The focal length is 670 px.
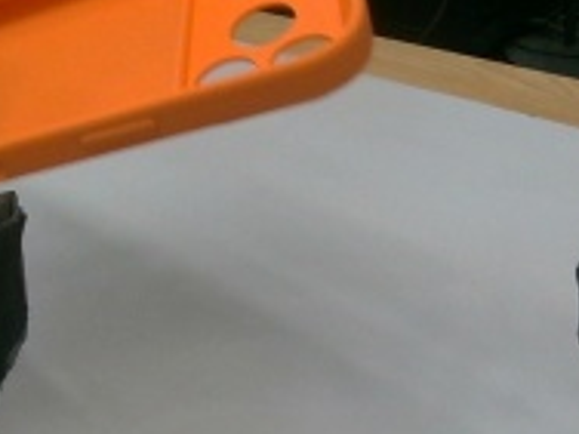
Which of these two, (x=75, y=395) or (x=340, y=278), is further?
(x=340, y=278)

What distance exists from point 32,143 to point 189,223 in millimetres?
226

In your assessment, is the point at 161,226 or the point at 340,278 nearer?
the point at 340,278

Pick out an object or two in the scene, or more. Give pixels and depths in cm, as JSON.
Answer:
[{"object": "case", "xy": [109, 72], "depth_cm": 17.9}]

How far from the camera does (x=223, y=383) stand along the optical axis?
0.949 ft

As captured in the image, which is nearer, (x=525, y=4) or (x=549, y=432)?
(x=549, y=432)

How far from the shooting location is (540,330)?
298mm

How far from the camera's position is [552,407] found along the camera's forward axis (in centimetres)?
26.8

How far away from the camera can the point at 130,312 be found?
32.6 centimetres

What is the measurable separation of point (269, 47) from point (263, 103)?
2.0 cm

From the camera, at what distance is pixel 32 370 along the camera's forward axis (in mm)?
302

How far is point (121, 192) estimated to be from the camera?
405 millimetres

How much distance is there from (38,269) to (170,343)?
3.91 inches

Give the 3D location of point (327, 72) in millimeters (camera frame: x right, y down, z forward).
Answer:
(8, -32, 149)

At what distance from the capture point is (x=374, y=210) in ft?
1.214

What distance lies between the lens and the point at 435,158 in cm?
40.3

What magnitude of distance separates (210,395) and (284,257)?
89 mm

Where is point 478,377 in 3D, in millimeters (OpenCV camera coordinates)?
(76, 65, 282)
